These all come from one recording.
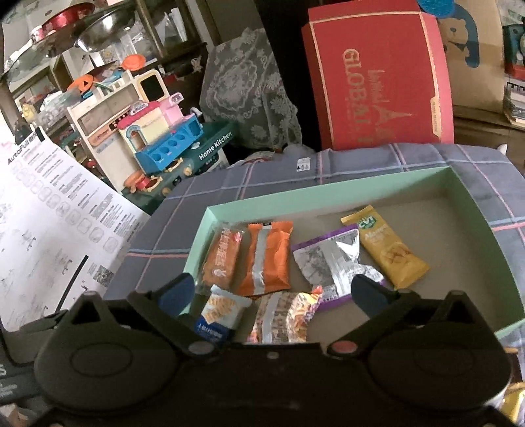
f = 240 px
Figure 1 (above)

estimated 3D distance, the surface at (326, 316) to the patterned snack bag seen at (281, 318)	7 centimeters.
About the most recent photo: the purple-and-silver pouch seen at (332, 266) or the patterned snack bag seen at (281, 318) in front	The patterned snack bag.
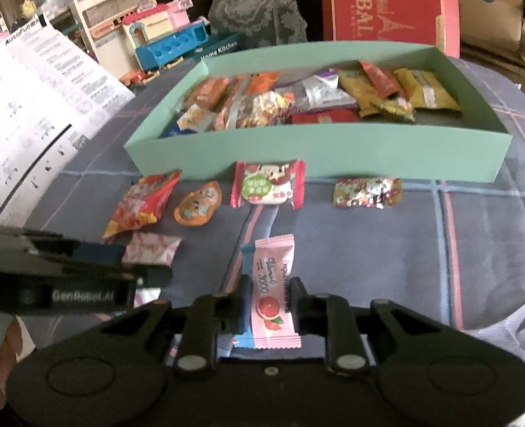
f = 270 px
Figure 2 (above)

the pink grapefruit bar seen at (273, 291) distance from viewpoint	14 centimeters.
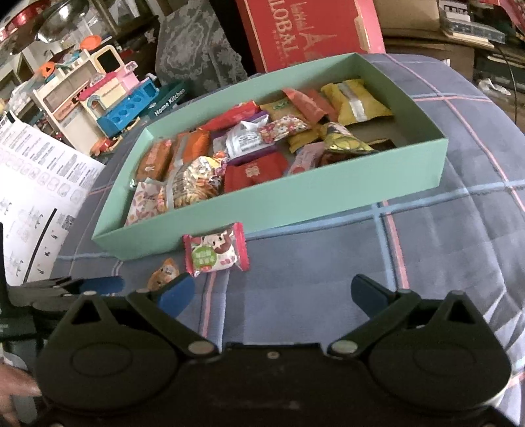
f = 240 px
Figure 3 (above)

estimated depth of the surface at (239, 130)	28 centimeters.
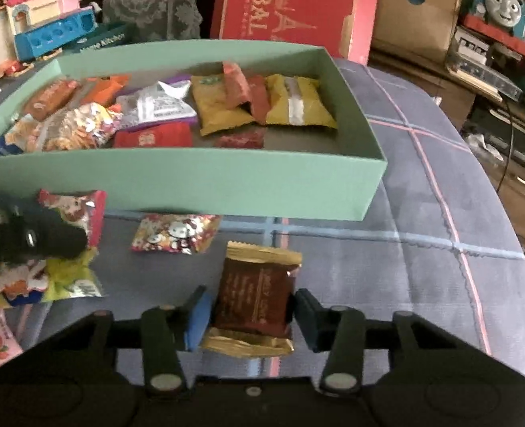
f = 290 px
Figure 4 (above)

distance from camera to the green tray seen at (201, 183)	19 centimeters.
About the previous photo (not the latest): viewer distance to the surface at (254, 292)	20 centimeters.
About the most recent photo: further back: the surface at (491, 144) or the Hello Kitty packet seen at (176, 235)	The surface at (491, 144).
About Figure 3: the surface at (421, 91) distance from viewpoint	28 centimeters.
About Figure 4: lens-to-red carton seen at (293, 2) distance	50 centimeters.
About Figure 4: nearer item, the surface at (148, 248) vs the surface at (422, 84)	The surface at (148, 248).
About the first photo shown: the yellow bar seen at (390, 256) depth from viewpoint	26 centimeters.
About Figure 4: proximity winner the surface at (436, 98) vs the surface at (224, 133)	The surface at (224, 133).
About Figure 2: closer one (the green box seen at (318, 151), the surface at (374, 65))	The green box seen at (318, 151).
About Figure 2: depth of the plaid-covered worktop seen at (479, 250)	16 centimeters.
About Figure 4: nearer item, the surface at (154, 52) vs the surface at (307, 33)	The surface at (154, 52).
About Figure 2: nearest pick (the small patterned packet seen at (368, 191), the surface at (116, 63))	The small patterned packet seen at (368, 191).
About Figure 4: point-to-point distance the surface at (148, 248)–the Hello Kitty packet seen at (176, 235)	2 centimeters.
